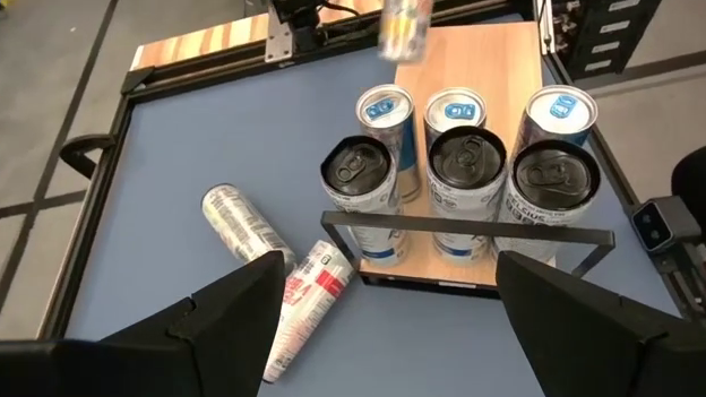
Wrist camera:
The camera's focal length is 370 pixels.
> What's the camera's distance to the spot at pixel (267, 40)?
70.0 centimetres
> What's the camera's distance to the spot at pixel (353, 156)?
28.4 centimetres
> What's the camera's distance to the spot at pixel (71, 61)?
252.9 centimetres
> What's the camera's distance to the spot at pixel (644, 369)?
5.7 centimetres
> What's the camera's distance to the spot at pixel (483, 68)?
51.1 centimetres
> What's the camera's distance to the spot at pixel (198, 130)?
64.4 centimetres
